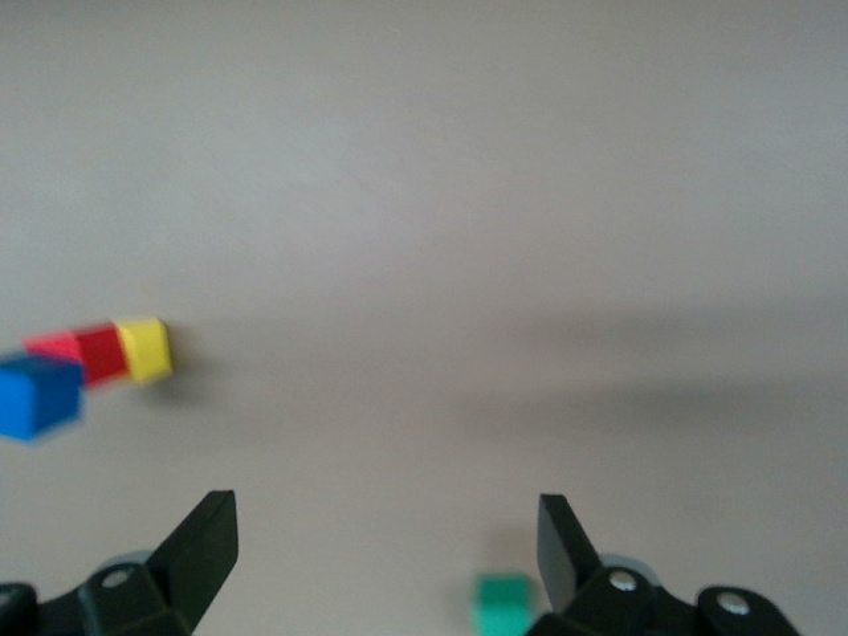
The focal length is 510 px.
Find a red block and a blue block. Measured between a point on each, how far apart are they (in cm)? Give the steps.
Red block: pixel (93, 347), depth ≈ 42.4 cm
Blue block: pixel (40, 387), depth ≈ 37.1 cm
Gap across the image ≈ 2.7 cm
Depth gap = 42.4 − 37.1 = 5.3 cm
Straight-line distance = √(gap across the image² + depth gap²) = √(2.7² + 5.3²) = 5.9 cm
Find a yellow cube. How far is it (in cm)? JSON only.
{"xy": [142, 337], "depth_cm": 47.2}
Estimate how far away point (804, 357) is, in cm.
43.1
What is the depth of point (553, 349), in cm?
45.6
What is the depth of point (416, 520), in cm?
50.3
